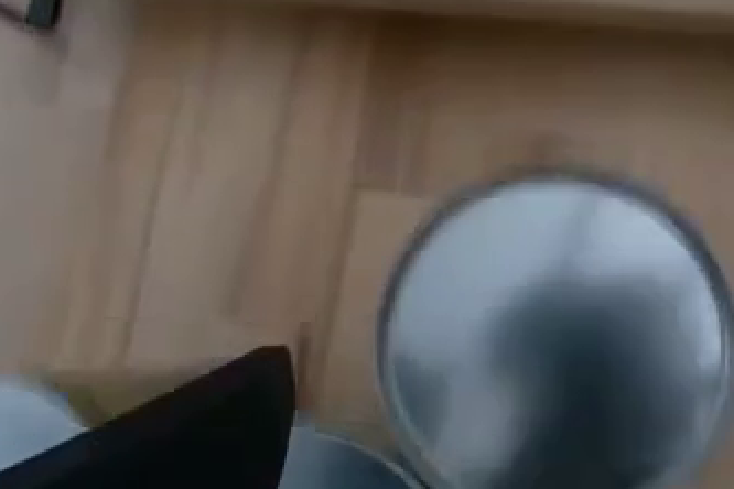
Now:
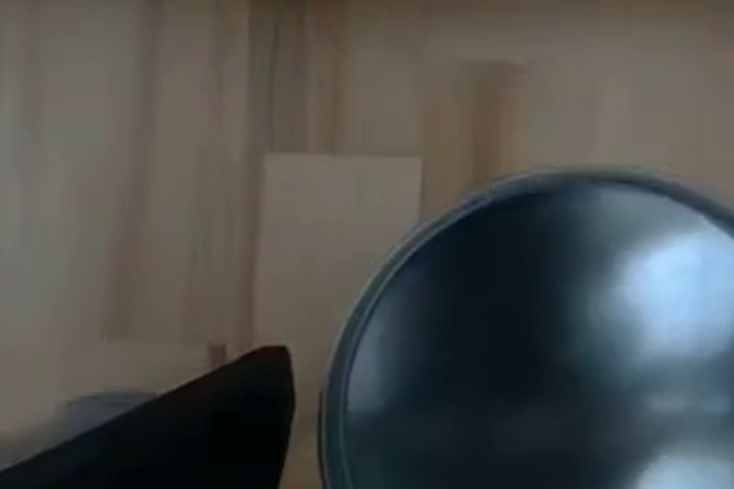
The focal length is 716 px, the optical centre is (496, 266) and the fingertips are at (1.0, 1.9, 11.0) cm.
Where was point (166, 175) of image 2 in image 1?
[286, 200]
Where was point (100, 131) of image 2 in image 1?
[242, 164]
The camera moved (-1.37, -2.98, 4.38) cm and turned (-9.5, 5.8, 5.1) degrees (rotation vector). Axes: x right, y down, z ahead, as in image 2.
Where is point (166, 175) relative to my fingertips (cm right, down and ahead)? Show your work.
Same point in image 1: (286, 200)
Lens distortion: small
With the camera's turn undone = (286, 200) rotated by (9.5, -5.8, -5.1) degrees = (186, 96)
Parallax in y = 96 - 175 = -79 px
Pixels from centre = 96 - 266 = -170 px
Depth = (focal length · move down - pixels from centre · move ahead) / parallax = (716 · (-2.98) - (-170) · 4.38) / (-79) = (-2133.68 - (-744.6)) / (-79) = -1389.08 / (-79) = 17.6 cm
Right of the camera = (x - centre x) · depth / focal length = (166 - 496) · 17.6 / 716 = -8.1 cm
Down from the camera = (y - centre y) · depth / focal length = (175 - 266) · 17.6 / 716 = -2.2 cm
From the fingertips = (right, down, depth) - fingertips = (-8.1, -2.2, 17.6) - (1.0, 1.9, 11.0) = (-9.1, -4.1, 6.6) cm
Would the fingertips close on that exact spot? no
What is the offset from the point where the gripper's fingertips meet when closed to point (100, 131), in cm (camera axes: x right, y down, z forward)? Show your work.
Same point in image 1: (242, 164)
Lens distortion: small
With the camera's turn undone = (242, 164) rotated by (9.5, -5.8, -5.1) degrees = (131, 60)
Parallax in y = 60 - 131 = -71 px
Pixels from centre = 60 - 266 = -206 px
Depth = (focal length · move down - pixels from centre · move ahead) / parallax = (716 · (-2.98) - (-206) · 4.38) / (-71) = (-2133.68 - (-902.28)) / (-71) = -1231.4 / (-71) = 17.3 cm
Right of the camera = (x - centre x) · depth / focal length = (100 - 496) · 17.3 / 716 = -9.6 cm
Down from the camera = (y - centre y) · depth / focal length = (131 - 266) · 17.3 / 716 = -3.3 cm
From the fingertips = (right, down, depth) - fingertips = (-9.6, -3.3, 17.3) - (1.0, 1.9, 11.0) = (-10.6, -5.2, 6.3) cm
Would the fingertips close on that exact spot? no
